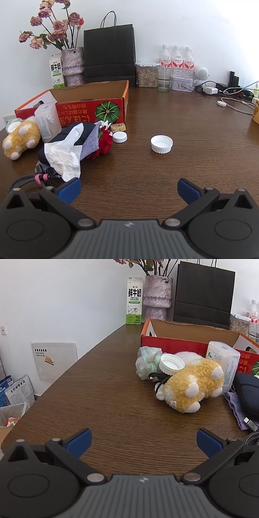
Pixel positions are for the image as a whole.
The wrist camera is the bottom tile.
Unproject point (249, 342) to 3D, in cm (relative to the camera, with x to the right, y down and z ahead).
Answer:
(37.0, -14.7, 40.0)

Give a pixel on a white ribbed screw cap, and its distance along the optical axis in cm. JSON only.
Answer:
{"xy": [171, 364], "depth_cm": 25.2}

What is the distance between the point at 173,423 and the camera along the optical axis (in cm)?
22.0

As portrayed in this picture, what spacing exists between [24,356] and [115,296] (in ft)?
3.033

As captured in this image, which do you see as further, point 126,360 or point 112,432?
point 126,360

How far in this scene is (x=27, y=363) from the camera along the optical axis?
120.3 cm

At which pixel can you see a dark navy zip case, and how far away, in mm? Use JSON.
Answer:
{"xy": [254, 398], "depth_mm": 209}

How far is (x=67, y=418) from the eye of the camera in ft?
0.747

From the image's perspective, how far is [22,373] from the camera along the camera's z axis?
1281 mm

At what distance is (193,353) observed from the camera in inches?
11.15

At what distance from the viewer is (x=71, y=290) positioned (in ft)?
2.663

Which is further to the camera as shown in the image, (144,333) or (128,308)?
(128,308)

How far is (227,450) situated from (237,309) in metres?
0.874

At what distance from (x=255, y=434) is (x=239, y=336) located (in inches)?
17.05

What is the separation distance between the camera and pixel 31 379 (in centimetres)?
129.0

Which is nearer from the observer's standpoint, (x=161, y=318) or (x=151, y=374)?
(x=151, y=374)

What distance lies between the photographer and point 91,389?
0.288 meters

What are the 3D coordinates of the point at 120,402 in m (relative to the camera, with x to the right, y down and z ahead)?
(-0.014, 0.022, 0.259)

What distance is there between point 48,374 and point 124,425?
1182 millimetres

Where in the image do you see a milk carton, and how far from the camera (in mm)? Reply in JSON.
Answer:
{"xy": [134, 301], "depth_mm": 688}

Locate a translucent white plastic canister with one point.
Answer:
(223,365)

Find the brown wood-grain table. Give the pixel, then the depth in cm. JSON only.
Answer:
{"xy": [101, 396], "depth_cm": 27.3}
